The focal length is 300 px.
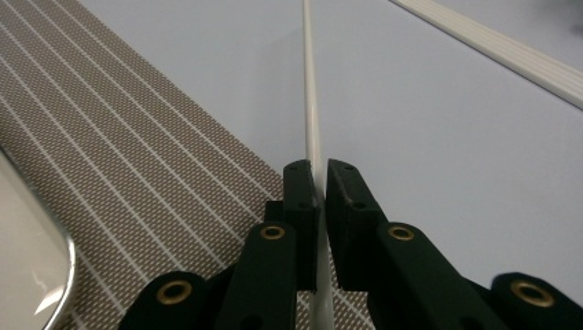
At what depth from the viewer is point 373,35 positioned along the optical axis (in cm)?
23.5

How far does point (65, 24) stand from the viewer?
208mm

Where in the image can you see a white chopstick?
[311,117]

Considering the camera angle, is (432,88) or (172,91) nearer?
(172,91)

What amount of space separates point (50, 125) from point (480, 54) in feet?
0.974

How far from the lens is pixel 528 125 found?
7.68 inches

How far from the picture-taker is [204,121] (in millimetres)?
171

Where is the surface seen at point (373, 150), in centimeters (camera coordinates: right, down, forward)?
(4.7, -0.9, 17.3)

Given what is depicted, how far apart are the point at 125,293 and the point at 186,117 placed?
0.095m

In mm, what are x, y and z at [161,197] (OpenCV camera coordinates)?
(-63, 15, 143)

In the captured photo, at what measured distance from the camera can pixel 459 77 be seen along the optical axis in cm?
21.6

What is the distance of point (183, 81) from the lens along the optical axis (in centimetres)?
18.8

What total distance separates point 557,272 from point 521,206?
0.034 meters

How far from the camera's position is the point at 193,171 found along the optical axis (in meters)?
0.153

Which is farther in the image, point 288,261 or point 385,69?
point 385,69

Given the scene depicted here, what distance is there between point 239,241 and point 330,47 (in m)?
0.158

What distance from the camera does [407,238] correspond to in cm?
6.8

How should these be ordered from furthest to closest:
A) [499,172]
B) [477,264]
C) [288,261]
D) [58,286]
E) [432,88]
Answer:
[432,88], [499,172], [477,264], [58,286], [288,261]
